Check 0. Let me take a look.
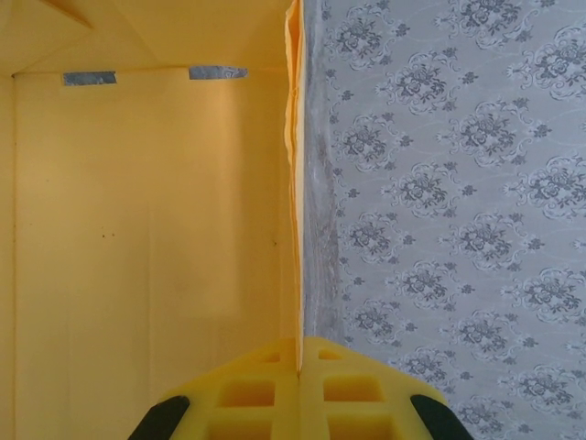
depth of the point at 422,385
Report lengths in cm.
6.6 centimetres

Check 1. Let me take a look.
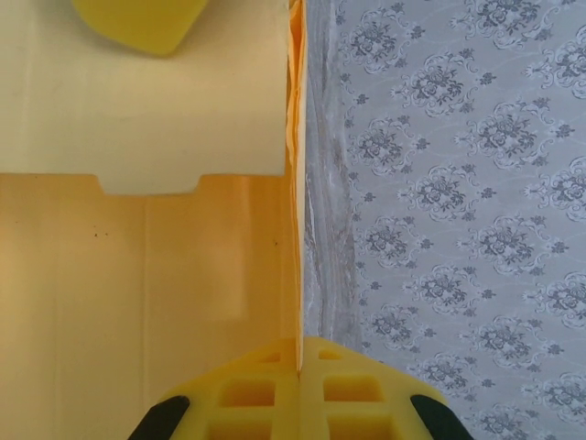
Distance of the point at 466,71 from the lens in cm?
36.2 centimetres

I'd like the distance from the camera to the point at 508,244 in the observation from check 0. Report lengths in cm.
38.6 centimetres

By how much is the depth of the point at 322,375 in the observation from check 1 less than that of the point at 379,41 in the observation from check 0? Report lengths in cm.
31.6 centimetres

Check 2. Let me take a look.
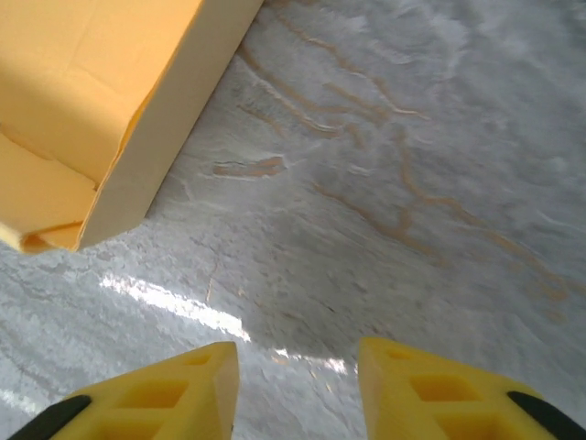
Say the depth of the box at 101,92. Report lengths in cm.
12.2 centimetres

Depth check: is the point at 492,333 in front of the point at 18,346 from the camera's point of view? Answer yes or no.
Yes

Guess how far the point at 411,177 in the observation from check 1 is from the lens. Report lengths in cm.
41.0 centimetres

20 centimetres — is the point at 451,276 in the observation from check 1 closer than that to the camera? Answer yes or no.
No

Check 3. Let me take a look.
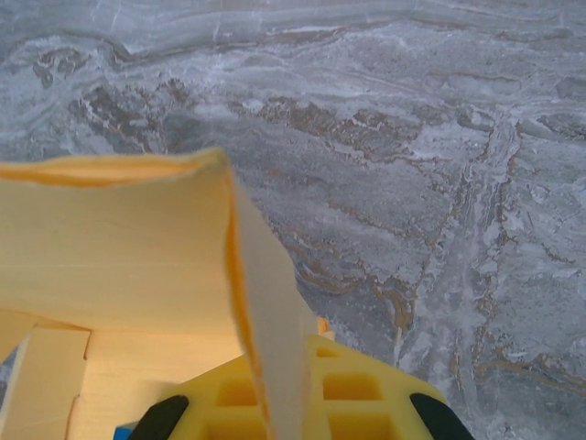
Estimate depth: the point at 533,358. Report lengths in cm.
19.3 centimetres

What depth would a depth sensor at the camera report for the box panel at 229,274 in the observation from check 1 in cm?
13.6 centimetres

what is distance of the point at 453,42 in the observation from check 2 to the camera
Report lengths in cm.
10.6 centimetres

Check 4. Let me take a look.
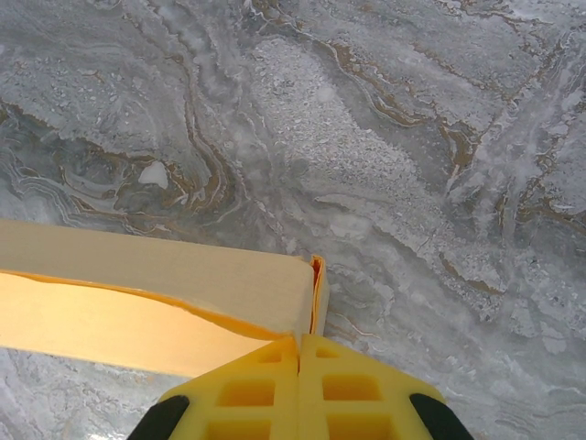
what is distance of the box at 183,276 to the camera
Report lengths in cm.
10.5 centimetres

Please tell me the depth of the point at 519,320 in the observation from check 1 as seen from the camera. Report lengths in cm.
39.7 centimetres

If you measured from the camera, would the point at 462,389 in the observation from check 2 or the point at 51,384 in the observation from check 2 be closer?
The point at 462,389 in the observation from check 2

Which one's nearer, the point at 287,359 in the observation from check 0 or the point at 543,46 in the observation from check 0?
The point at 287,359 in the observation from check 0

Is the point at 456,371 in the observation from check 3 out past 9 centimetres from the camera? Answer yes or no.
Yes

